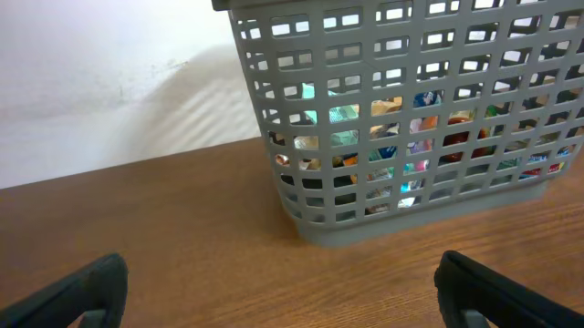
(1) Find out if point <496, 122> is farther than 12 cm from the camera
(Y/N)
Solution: Y.
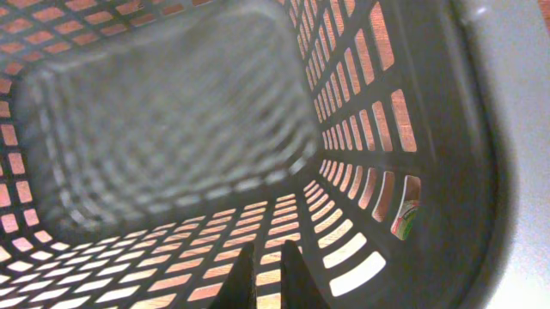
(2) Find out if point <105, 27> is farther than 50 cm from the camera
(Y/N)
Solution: N.
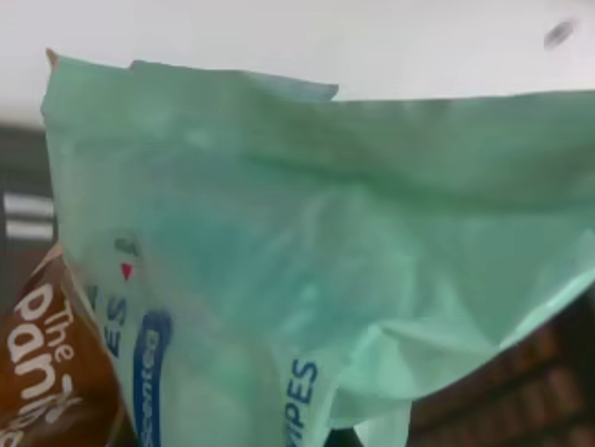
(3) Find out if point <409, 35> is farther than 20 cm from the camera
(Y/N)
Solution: Y.
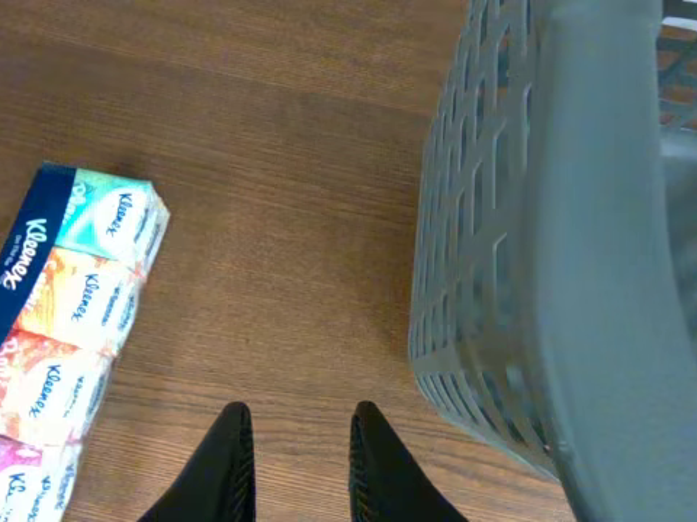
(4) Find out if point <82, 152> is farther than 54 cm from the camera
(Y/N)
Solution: N.
